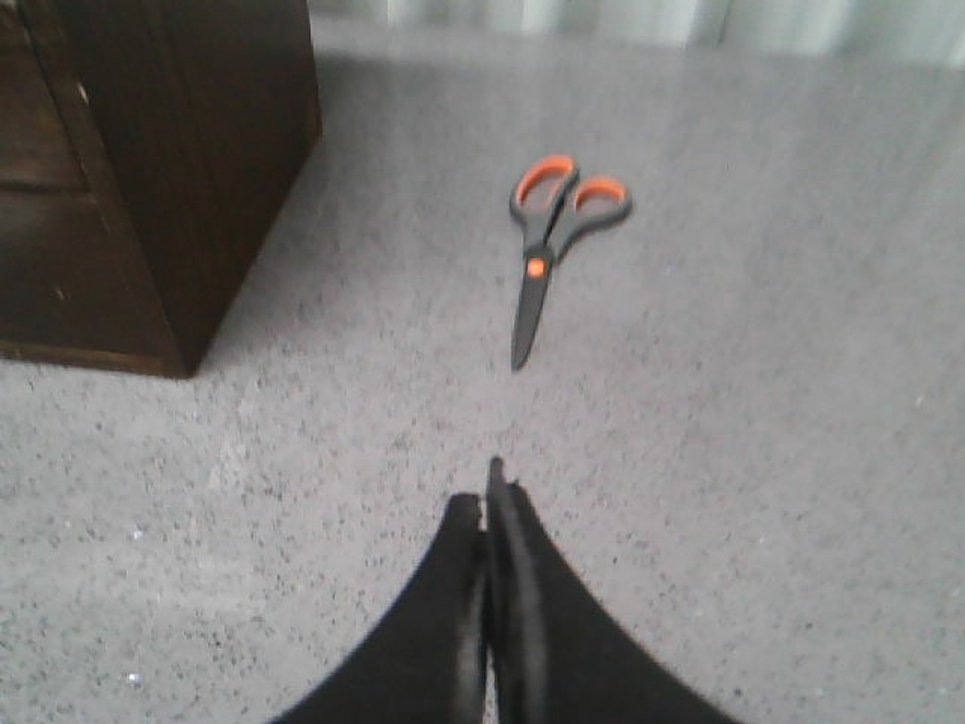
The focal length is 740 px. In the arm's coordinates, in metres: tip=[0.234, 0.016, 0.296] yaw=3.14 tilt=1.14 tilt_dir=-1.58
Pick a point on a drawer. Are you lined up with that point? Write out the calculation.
Drawer: at (38, 159)
Spot straight below the gripper: below the image
Gap right in the image ≈ -0.169 m
Gap up in the image ≈ 0.191 m
Image right, in the arm's axes = (cos(yaw), sin(yaw)) = (cos(3.14), sin(3.14)) = (-1.000, 0.002)
Image up, in the arm's axes = (-sin(yaw), cos(yaw)) = (-0.002, -1.000)
Move = gap right × image right + gap up × image up = -0.169 × (-1.000, 0.002) + 0.191 × (-0.002, -1.000) = (0.169, -0.191) m
New position = tip + move = (0.234, 0.016) + (0.169, -0.191) = (0.403, -0.175) m
Length of the move = √(0.169² + (-0.191)²) = 0.255 m
Lined up (within 0.02 m)? 0.255 ≥ 0.02, so no
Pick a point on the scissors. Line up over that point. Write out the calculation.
Scissors: at (554, 217)
Spot straight below the gripper: below the image
Gap right in the image ≈ 0.047 m
Gap up in the image ≈ 0.341 m
Image right, in the arm's axes = (cos(yaw), sin(yaw)) = (cos(3.14), sin(3.14)) = (-1.000, 0.002)
Image up, in the arm's axes = (-sin(yaw), cos(yaw)) = (-0.002, -1.000)
Move = gap right × image right + gap up × image up = 0.047 × (-1.000, 0.002) + 0.341 × (-0.002, -1.000) = (-0.048, -0.341) m
New position = tip + move = (0.234, 0.016) + (-0.048, -0.341) = (0.186, -0.325) m
Length of the move = √((-0.048)² + (-0.341)²) = 0.344 m
Already lined up (within 0.02 m)? 0.344 ≥ 0.02, so no
